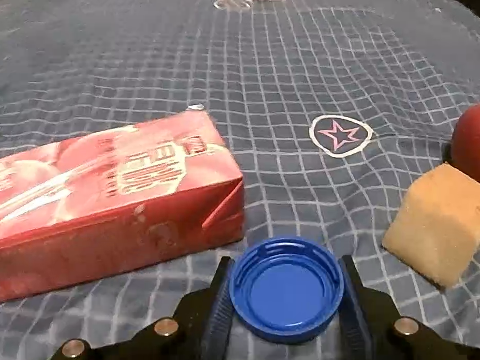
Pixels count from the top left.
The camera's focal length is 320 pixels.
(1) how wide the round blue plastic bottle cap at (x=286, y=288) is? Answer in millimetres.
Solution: 41
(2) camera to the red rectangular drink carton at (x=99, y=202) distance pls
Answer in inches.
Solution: 3.8
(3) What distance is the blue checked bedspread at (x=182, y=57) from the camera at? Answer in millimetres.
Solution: 229
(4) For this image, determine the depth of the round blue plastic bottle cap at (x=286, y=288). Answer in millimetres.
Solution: 115
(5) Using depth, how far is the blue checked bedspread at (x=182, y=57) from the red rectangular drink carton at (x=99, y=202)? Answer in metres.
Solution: 0.174
